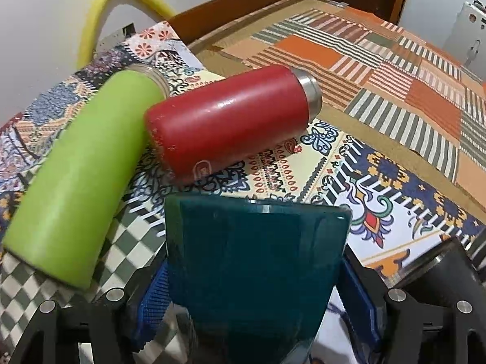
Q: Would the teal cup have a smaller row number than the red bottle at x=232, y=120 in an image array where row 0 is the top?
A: no
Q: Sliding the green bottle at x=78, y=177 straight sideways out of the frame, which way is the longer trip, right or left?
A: right
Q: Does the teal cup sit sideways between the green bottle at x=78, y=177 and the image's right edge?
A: yes
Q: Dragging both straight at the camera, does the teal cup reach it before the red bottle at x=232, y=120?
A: yes
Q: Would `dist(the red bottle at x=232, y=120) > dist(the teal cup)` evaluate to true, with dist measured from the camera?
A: yes
